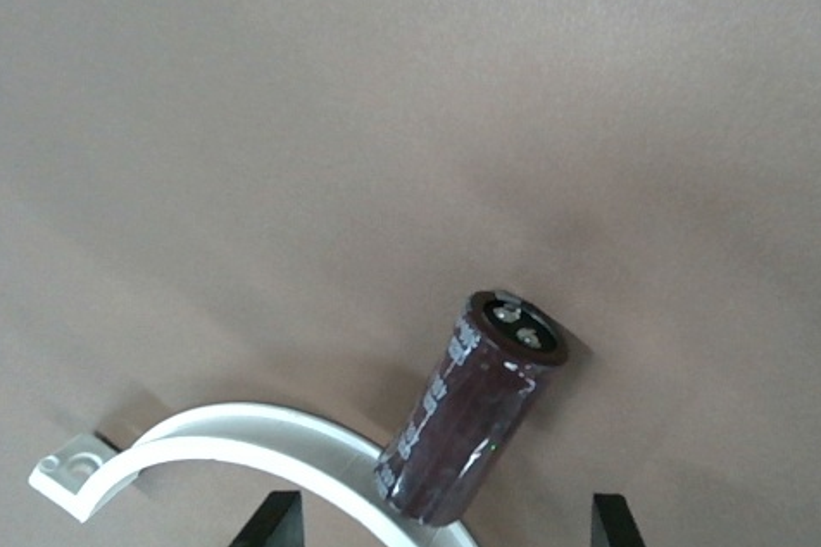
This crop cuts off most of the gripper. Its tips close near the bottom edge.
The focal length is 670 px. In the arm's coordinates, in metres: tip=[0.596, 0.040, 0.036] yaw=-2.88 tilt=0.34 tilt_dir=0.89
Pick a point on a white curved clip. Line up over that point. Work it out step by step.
White curved clip: pixel (337, 465)
Where the gripper would land: (464, 505)
Error right in the image: about -0.042 m
Error up in the image: about 0.002 m
Image right, in the arm's axes = (cos(yaw), sin(yaw)) = (cos(-2.88), sin(-2.88)) = (-0.966, -0.259)
Image up, in the arm's axes = (-sin(yaw), cos(yaw)) = (0.259, -0.966)
Move = error right * image right + error up * image up = -0.042 * (-0.966, -0.259) + 0.002 * (0.259, -0.966) = (0.041, 0.009) m
Target = tip + move = (0.596, 0.040) + (0.041, 0.009) = (0.637, 0.049) m
Distance to move = sqrt(0.041^2 + 0.009^2) = 0.042 m
Lined up to begin with (within 0.02 m)? 0.042 >= 0.02, so no
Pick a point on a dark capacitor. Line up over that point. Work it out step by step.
Dark capacitor: pixel (471, 408)
Where the gripper would land: (464, 505)
Error right in the image: about 0.004 m
Error up in the image: about 0.031 m
Image right, in the arm's axes = (cos(yaw), sin(yaw)) = (cos(-2.88), sin(-2.88)) = (-0.966, -0.259)
Image up, in the arm's axes = (-sin(yaw), cos(yaw)) = (0.259, -0.966)
Move = error right * image right + error up * image up = 0.004 * (-0.966, -0.259) + 0.031 * (0.259, -0.966) = (0.004, -0.031) m
Target = tip + move = (0.596, 0.040) + (0.004, -0.031) = (0.600, 0.009) m
Distance to move = sqrt(0.004^2 + (-0.031)^2) = 0.031 m
Lined up to begin with (within 0.02 m)? 0.031 >= 0.02, so no
